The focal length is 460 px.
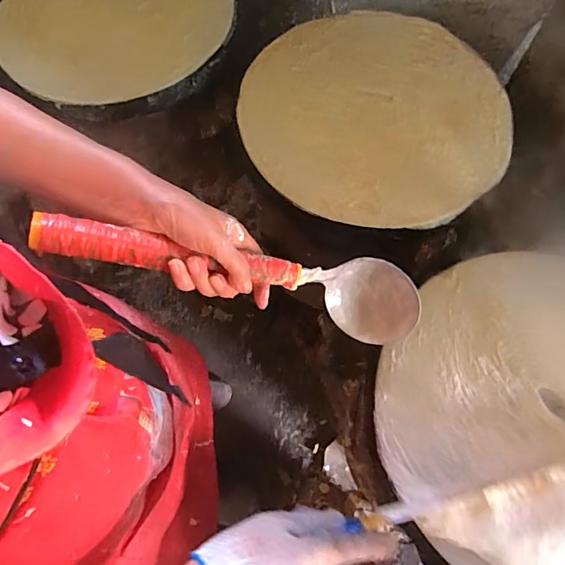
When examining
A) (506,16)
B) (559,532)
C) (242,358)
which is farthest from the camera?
(242,358)

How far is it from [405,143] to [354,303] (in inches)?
10.62

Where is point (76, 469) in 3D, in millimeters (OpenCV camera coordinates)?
(-157, 143, 348)

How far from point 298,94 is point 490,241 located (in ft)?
1.112

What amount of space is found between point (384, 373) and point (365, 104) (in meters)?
0.382

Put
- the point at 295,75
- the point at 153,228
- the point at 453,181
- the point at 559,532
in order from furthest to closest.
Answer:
the point at 295,75 > the point at 453,181 > the point at 559,532 > the point at 153,228

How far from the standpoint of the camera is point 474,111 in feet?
2.172

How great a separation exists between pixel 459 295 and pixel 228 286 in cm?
30.8

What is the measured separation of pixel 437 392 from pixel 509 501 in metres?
0.121

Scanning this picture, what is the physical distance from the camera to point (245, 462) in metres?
1.295

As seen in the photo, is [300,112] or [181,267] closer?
[181,267]

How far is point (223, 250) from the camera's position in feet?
1.282

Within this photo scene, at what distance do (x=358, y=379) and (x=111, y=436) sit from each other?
26.27 inches

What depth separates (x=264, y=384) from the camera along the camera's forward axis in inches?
52.56

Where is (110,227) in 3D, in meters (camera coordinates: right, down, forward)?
(-0.136, -0.043, 0.360)

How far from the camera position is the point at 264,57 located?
698mm

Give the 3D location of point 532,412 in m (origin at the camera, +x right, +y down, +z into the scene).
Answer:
(0.274, 0.142, 0.499)

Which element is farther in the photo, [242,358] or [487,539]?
[242,358]

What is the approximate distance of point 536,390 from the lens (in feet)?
1.668

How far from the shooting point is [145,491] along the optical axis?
1.496 ft

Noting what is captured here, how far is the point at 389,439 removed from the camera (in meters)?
0.496

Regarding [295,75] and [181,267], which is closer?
[181,267]

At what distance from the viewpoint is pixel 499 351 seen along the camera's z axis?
0.528 meters
